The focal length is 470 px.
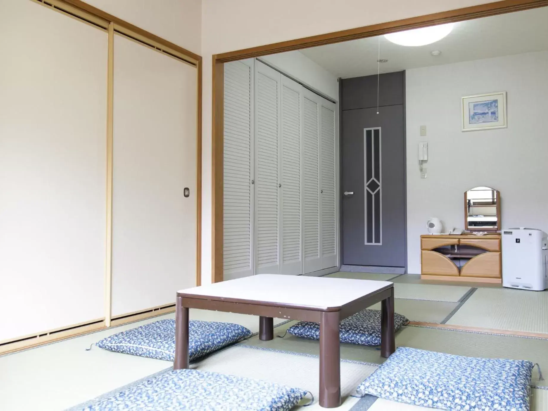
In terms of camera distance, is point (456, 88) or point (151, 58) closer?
point (151, 58)

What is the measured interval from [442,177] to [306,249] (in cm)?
204

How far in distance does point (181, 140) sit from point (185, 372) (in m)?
2.25

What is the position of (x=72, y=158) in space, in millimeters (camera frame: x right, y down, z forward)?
(-1235, -289, 2907)

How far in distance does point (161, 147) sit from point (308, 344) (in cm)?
188

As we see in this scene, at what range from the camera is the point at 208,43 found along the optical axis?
4070 mm

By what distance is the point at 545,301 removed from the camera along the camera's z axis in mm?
4091

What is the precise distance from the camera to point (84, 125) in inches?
118

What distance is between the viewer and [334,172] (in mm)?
6520

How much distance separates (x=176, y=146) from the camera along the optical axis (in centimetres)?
375

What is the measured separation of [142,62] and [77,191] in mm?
1117

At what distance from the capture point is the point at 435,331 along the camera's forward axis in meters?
2.93

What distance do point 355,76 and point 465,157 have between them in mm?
1857

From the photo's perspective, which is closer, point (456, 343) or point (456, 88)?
point (456, 343)

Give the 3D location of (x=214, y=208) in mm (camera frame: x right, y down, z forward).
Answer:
(-499, 21, 3919)

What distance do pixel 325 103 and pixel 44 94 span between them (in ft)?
13.5

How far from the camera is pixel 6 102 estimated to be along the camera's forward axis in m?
2.55

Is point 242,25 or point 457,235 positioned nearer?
point 242,25

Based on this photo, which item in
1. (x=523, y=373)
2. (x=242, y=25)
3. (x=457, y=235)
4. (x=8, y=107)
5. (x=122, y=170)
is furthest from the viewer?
(x=457, y=235)

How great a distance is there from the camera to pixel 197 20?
160 inches

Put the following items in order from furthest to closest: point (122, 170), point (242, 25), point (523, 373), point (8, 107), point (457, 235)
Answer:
1. point (457, 235)
2. point (242, 25)
3. point (122, 170)
4. point (8, 107)
5. point (523, 373)

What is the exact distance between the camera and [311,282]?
2.50 meters

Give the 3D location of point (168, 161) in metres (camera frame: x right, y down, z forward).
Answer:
(-0.82, -0.35, 3.67)
